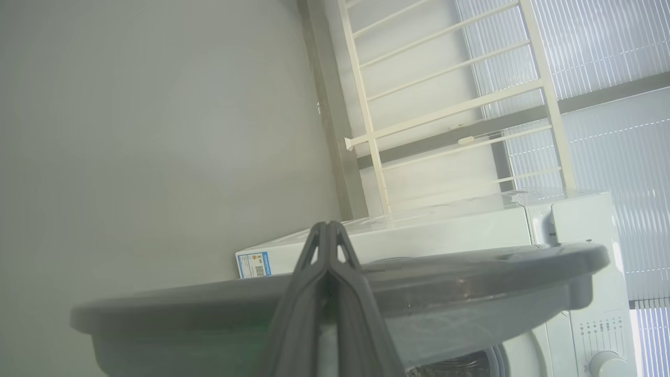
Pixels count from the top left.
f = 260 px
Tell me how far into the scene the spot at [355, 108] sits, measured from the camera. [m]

~1.358 meters.

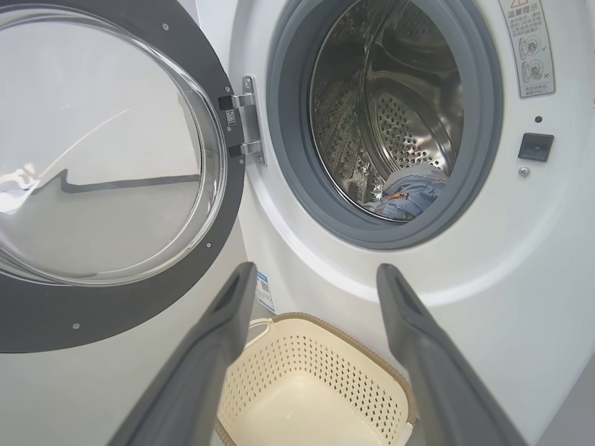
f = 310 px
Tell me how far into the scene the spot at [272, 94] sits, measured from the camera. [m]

~0.474 meters.

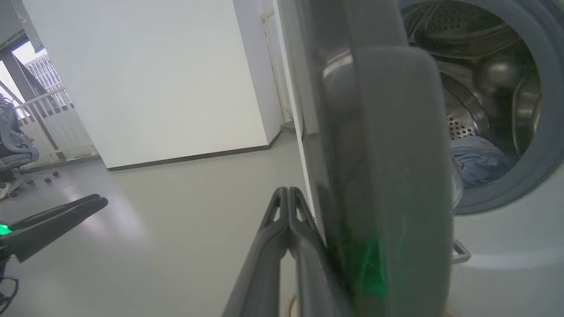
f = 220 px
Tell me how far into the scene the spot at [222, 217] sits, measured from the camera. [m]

~1.121 meters.

